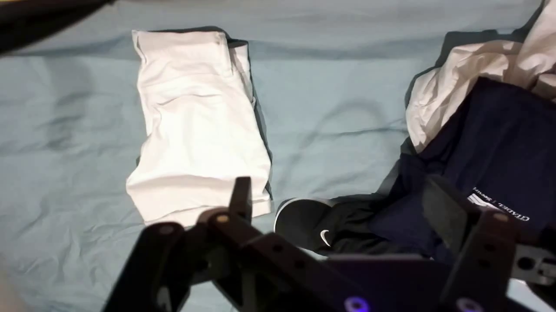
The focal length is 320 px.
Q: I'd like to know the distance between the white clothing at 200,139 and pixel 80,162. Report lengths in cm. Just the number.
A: 33.0
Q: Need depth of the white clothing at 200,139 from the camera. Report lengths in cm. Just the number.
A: 55.3
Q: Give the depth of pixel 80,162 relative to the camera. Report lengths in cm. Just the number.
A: 69.3
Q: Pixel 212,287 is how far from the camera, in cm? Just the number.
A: 76.3
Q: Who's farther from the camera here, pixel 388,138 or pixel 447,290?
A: pixel 388,138
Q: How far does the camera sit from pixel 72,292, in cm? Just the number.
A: 93.7
